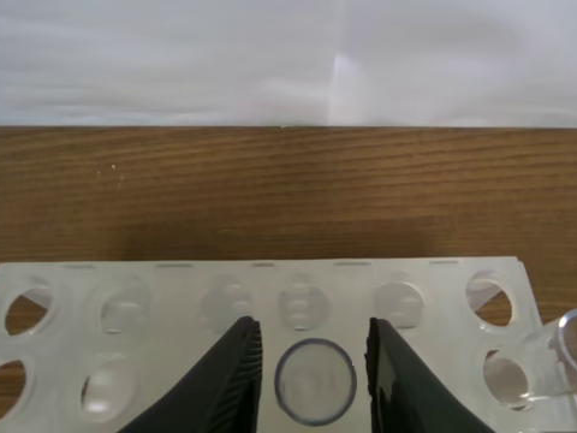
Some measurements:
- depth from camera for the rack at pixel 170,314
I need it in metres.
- 0.131 metres
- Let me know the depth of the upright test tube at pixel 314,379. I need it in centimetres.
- 12.3 centimetres
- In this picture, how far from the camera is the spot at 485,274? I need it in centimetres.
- 13.4 centimetres
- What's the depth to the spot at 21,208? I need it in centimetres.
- 26.0 centimetres
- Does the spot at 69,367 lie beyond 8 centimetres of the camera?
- yes
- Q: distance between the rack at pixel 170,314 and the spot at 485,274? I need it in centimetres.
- 10.9 centimetres
